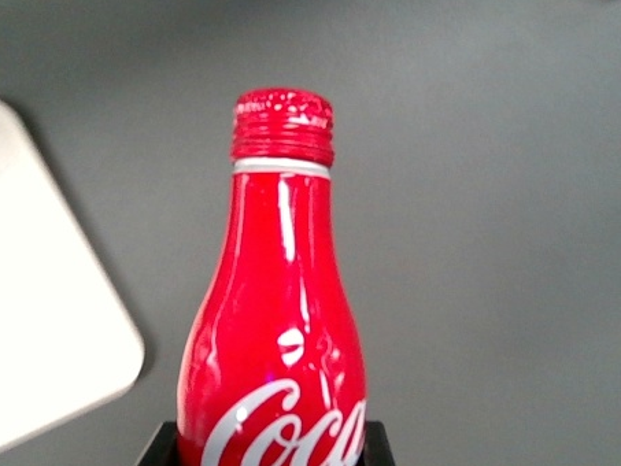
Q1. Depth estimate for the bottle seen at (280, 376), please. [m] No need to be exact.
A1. 0.12 m.

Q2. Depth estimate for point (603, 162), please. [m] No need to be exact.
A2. 0.45 m.

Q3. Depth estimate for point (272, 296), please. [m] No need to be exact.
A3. 0.12 m.

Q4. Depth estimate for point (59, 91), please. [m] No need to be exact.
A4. 0.42 m.

